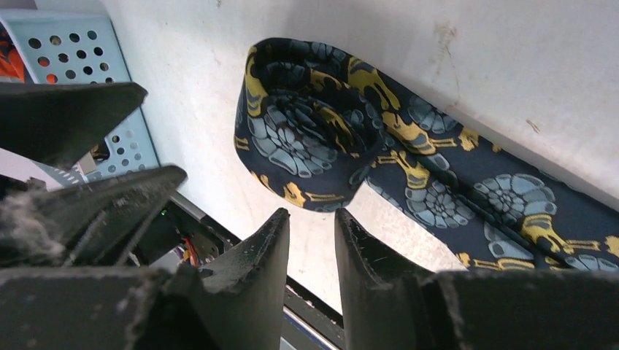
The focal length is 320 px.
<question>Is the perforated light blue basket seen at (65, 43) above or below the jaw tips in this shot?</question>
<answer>Above</answer>
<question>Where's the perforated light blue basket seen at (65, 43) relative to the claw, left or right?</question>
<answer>Left</answer>
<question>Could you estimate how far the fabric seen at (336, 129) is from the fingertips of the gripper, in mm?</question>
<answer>About 46 mm</answer>
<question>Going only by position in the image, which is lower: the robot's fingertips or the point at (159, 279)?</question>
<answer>The point at (159, 279)</answer>
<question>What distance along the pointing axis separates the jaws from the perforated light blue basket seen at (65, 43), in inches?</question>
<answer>About 7.4 in</answer>
